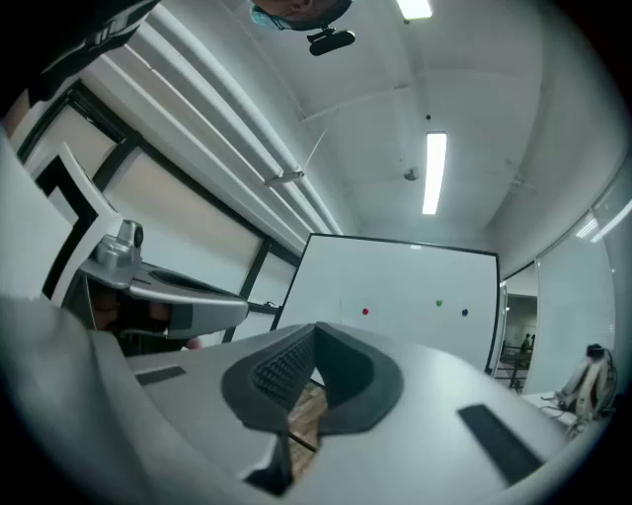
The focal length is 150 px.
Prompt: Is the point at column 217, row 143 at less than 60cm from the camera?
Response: No.

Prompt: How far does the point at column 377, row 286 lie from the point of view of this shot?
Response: 73.4cm.

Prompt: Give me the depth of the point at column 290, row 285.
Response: 99.0cm.

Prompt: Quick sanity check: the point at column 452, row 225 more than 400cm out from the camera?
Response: No.

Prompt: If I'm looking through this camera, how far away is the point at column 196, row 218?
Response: 112.5cm.

